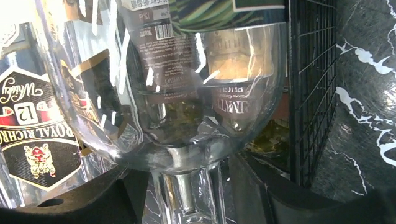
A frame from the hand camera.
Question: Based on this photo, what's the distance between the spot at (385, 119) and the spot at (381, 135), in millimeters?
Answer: About 14 mm

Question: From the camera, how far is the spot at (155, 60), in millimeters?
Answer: About 77 mm

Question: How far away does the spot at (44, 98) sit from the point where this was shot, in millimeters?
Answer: About 138 mm

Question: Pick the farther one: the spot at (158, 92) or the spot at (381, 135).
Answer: The spot at (381, 135)

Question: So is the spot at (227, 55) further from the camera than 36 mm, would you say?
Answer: Yes

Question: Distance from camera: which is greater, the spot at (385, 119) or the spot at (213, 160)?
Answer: The spot at (385, 119)

